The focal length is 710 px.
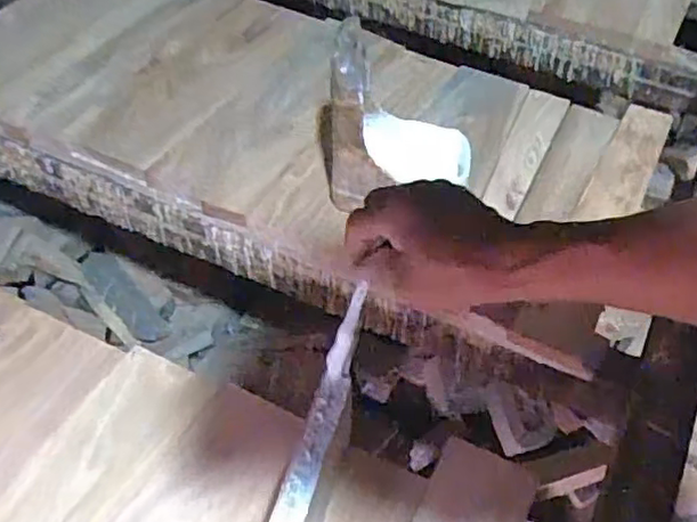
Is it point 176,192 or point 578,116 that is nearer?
point 176,192

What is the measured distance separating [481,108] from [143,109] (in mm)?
449

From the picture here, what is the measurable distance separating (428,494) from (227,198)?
0.412 m

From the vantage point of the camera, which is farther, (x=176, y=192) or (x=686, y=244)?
(x=176, y=192)

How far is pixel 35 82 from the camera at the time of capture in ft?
3.158

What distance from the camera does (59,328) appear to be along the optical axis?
71.9 centimetres

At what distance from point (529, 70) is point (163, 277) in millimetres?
800

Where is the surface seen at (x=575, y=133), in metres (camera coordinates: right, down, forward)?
(0.310, -0.173, 0.946)

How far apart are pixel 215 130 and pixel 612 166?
51.6cm

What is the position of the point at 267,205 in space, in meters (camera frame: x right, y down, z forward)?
(-0.091, -0.063, 0.833)

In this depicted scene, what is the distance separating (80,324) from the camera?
4.444 feet

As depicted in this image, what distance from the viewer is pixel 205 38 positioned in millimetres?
1079

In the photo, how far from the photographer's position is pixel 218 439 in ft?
2.124

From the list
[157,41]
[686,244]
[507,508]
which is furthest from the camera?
[157,41]

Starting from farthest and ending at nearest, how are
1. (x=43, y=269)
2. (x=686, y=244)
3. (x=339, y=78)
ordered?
(x=43, y=269) > (x=339, y=78) > (x=686, y=244)

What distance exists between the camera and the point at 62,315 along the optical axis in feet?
4.495

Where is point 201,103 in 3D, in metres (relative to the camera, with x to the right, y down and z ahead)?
(-0.194, -0.211, 0.982)

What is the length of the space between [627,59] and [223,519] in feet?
3.209

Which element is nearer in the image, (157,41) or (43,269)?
(157,41)

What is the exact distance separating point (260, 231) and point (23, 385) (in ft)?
0.931

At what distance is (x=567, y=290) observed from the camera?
1.405 ft

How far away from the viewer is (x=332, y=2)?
4.180 feet

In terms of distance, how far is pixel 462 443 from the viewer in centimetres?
63.6
